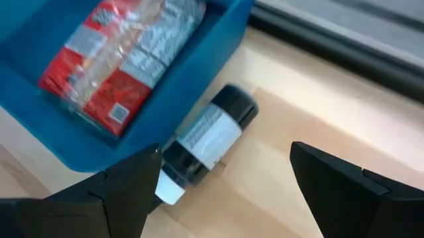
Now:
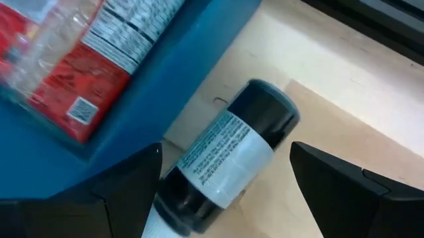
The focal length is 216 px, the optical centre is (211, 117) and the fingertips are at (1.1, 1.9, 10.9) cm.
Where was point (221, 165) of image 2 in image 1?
[204, 135]
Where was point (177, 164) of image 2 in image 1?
[176, 138]
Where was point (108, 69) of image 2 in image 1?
[136, 85]
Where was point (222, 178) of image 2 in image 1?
[204, 143]
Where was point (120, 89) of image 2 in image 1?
[144, 98]
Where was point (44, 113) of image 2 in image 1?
[92, 116]
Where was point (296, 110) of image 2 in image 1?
[256, 104]
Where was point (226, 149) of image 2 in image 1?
[207, 125]
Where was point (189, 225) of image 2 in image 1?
[186, 179]
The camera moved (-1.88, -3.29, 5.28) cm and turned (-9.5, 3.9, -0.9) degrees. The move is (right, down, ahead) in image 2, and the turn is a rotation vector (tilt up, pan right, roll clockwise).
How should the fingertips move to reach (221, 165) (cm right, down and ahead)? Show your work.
Same point in image 1: (204, 135)
Lens distortion: small
Corrected for the turn = (204, 135) rotated by (9.5, -3.9, 0.9) degrees = (189, 99)
Disparity in y = 99 - 165 = -66 px
Pixels from centre = 99 - 117 = -18 px
Depth = (focal length × move down - pixels from centre × move ahead) / disparity = (216 × (-3.29) - (-18) × 5.28) / (-66) = (-710.64 - (-95.04)) / (-66) = -615.6 / (-66) = 9.3 cm
Right of the camera = (x - centre x) × depth / focal length = (221 - 211) × 9.3 / 216 = 0.4 cm
Down from the camera = (y - centre y) × depth / focal length = (165 - 117) × 9.3 / 216 = 2.1 cm
From the fingertips = (right, down, depth) - fingertips = (0.4, 2.1, 9.3) - (1.1, 1.9, 10.9) = (-0.7, 0.2, -1.6) cm
Between the fingers? yes
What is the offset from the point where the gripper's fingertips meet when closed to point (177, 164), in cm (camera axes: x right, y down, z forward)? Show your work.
Same point in image 1: (176, 138)
Lens distortion: small
Corrected for the turn = (176, 138) rotated by (9.5, -3.9, 0.9) degrees = (161, 101)
Disparity in y = 101 - 164 = -63 px
Pixels from centre = 101 - 117 = -16 px
Depth = (focal length × move down - pixels from centre × move ahead) / disparity = (216 × (-3.29) - (-16) × 5.28) / (-63) = (-710.64 - (-84.48)) / (-63) = -626.16 / (-63) = 9.9 cm
Right of the camera = (x - centre x) × depth / focal length = (177 - 211) × 9.9 / 216 = -1.6 cm
Down from the camera = (y - centre y) × depth / focal length = (164 - 117) × 9.9 / 216 = 2.2 cm
From the fingertips = (right, down, depth) - fingertips = (-1.6, 2.2, 9.9) - (1.1, 1.9, 10.9) = (-2.7, 0.3, -1.0) cm
Between the fingers? maybe
